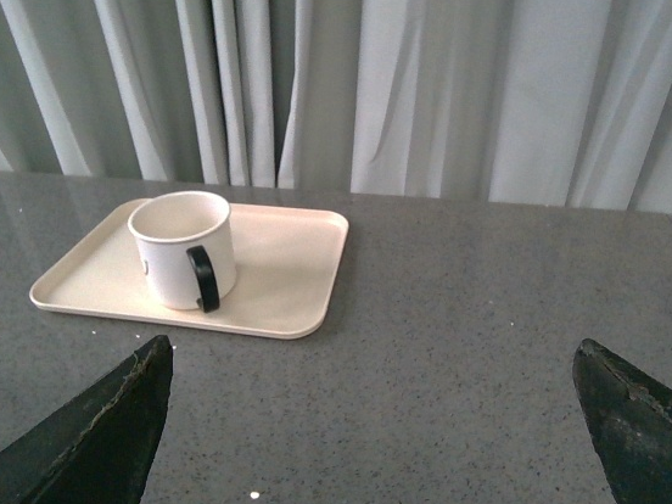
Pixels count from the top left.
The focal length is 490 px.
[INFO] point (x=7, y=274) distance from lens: 52.9 centimeters
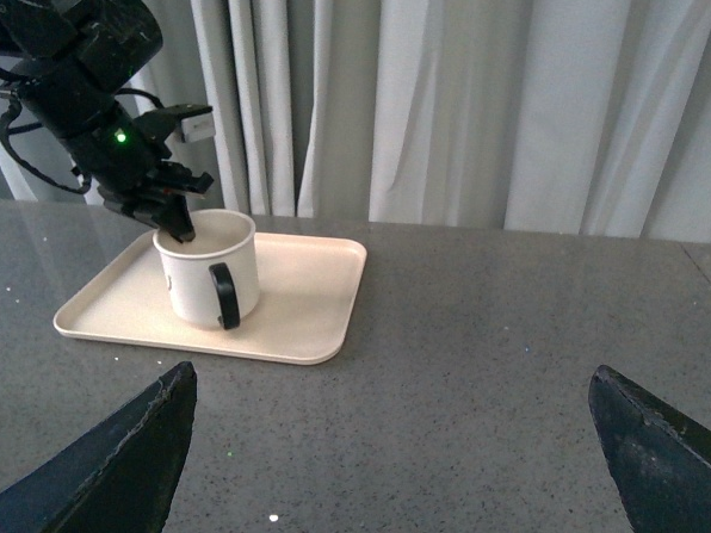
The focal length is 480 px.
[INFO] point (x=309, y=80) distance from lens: 60.0 centimeters
